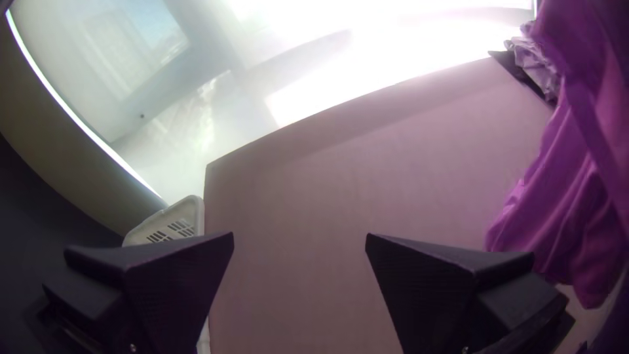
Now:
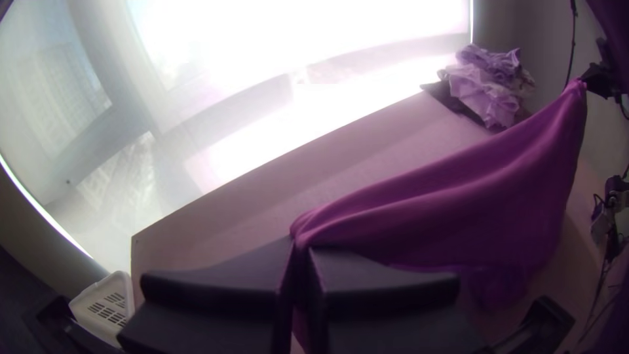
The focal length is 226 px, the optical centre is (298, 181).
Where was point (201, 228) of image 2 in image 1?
[281, 155]
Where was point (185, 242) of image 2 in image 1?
[264, 167]
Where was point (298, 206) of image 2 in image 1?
[376, 140]
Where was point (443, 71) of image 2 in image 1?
[509, 41]
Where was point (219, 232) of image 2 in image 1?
[300, 158]
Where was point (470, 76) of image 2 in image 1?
[532, 49]
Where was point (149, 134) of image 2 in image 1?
[229, 72]
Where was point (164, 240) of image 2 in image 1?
[241, 166]
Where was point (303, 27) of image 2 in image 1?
out of view
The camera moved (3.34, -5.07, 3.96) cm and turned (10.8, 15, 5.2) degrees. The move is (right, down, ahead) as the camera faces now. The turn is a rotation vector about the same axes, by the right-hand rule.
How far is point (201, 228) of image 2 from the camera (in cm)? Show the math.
Match in image 1: (281, 155)
Lens distortion: too large to triangulate
Estimated depth ≈ 41.1 cm
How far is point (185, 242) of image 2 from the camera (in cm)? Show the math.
Match in image 1: (264, 167)
Lens distortion: too large to triangulate
Estimated depth ≈ 39.6 cm
